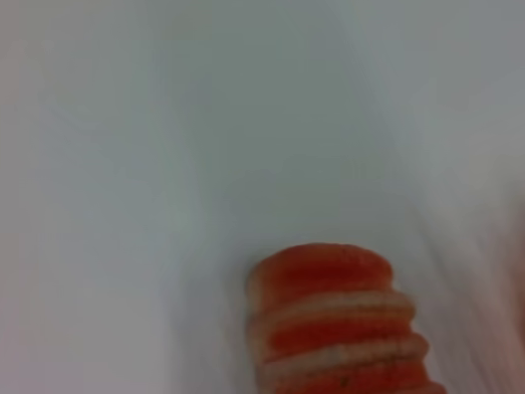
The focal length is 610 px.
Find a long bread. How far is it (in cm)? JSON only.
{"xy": [337, 324], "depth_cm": 18.7}
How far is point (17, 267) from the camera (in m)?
0.203
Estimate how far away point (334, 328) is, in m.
0.186
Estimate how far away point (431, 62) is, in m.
0.320
